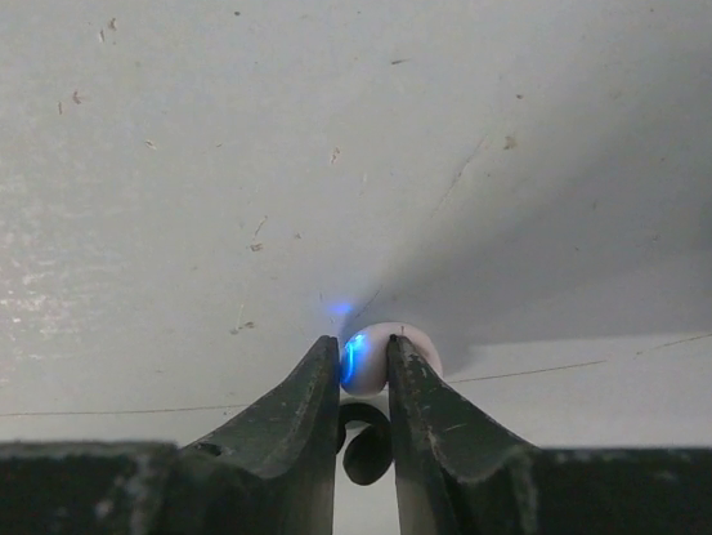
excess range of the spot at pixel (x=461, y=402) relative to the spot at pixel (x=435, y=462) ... 29 millimetres
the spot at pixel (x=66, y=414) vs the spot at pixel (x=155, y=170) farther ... the spot at pixel (x=66, y=414)
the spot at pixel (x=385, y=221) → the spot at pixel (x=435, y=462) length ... 74 millimetres
